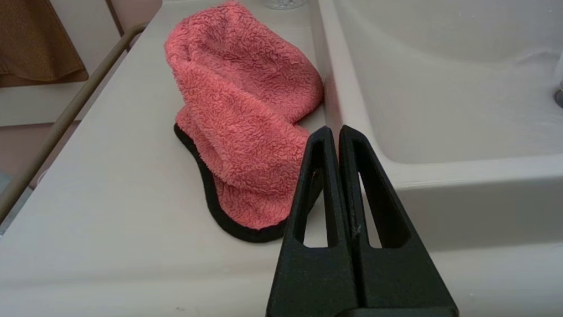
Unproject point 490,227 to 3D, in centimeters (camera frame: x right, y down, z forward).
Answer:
(10.6, 3.5, 17.6)

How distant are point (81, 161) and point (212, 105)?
15.5 cm

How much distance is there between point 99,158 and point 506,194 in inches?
10.97

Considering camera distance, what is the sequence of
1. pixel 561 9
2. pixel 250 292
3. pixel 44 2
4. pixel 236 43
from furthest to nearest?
pixel 44 2
pixel 561 9
pixel 236 43
pixel 250 292

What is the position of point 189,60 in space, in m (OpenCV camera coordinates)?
(-0.052, -0.056, 0.208)

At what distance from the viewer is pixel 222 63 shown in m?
0.24

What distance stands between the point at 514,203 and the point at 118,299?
0.686 feet

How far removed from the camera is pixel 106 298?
0.659 feet

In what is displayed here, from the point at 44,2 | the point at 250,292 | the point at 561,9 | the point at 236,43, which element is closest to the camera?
the point at 250,292

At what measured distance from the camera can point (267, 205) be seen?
0.21 metres

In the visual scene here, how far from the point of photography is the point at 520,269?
0.18 meters

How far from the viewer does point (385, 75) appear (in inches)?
16.10

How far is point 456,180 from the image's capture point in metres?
0.16

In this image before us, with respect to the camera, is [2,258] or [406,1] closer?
[2,258]

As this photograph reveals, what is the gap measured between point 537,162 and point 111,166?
0.28 metres

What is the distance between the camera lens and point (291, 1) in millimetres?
497

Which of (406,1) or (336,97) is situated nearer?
(336,97)

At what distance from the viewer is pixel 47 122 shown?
70.1 cm

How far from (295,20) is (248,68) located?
10.10 inches

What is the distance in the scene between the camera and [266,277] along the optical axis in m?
0.20

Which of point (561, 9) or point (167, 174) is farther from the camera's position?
point (561, 9)

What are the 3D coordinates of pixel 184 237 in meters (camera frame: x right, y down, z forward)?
(-0.059, 0.048, 0.224)

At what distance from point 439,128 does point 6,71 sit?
66.5 cm
